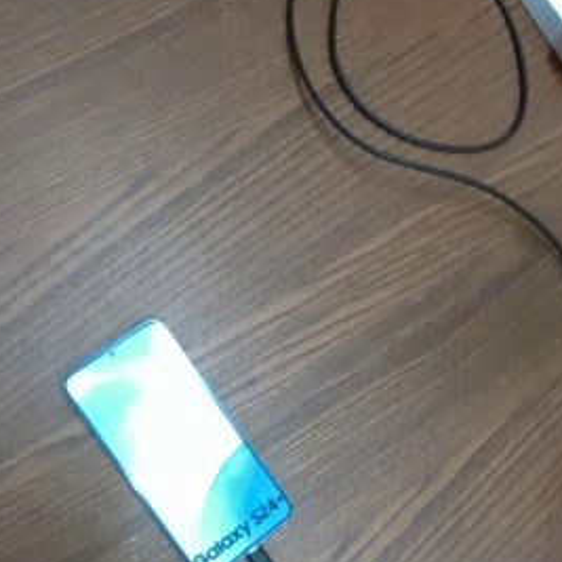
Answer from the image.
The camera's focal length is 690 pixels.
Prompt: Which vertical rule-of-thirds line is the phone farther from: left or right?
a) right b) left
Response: a

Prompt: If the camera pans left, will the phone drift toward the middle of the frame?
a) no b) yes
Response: b

